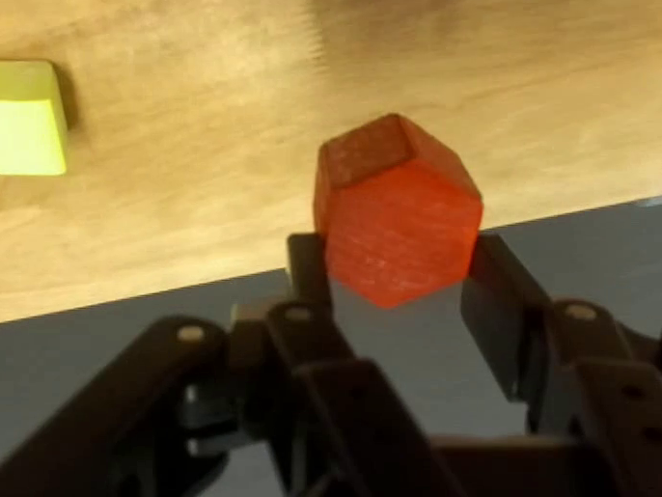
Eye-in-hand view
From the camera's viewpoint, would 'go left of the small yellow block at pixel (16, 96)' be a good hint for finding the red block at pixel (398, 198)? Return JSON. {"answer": "no"}
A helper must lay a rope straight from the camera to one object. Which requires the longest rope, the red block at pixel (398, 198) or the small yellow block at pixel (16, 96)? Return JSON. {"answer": "the small yellow block"}
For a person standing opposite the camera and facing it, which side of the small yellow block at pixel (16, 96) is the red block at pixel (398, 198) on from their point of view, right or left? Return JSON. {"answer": "left"}
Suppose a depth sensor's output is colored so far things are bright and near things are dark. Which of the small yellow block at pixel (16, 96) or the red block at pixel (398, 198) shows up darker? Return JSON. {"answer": "the red block"}
